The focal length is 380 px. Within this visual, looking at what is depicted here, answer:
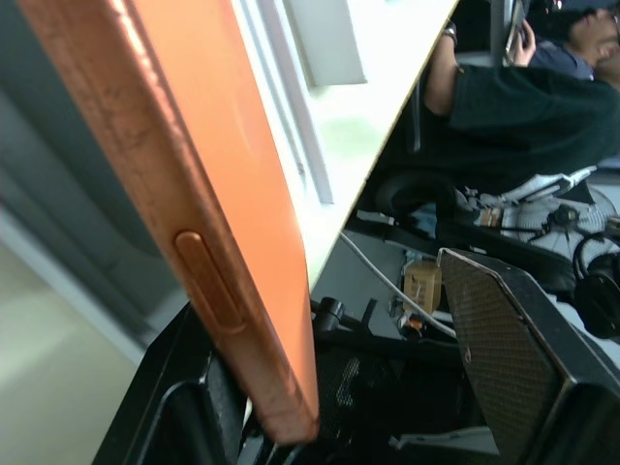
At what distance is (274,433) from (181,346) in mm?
25

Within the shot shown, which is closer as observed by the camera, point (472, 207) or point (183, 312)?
point (183, 312)

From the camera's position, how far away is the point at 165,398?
58 mm

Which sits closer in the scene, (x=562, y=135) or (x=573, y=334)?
(x=573, y=334)

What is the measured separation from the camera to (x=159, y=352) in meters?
0.065

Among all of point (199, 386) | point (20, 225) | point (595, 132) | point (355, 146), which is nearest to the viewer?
point (199, 386)

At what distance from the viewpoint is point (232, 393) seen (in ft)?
0.223

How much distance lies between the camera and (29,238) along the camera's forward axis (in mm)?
90

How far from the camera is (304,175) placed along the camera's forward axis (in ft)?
0.622

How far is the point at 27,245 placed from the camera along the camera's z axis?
90 millimetres

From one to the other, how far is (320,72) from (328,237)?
89 millimetres

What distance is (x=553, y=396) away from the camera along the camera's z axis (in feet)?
0.189

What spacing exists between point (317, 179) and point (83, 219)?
0.396ft

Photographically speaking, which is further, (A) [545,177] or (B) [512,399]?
(A) [545,177]

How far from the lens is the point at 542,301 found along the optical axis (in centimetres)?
6.9

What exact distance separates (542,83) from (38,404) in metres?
0.987

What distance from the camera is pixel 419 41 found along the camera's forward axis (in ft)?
0.917

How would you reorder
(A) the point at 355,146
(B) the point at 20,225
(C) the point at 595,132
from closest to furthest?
(B) the point at 20,225 → (A) the point at 355,146 → (C) the point at 595,132

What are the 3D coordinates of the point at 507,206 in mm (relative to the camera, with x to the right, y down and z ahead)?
(486, -68, 919)

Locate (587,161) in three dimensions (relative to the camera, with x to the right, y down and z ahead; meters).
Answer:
(0.615, -0.162, 0.823)

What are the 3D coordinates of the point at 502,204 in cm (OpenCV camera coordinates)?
(46.9, -7.2, 90.9)

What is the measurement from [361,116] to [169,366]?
0.196m

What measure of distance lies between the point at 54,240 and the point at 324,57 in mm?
131
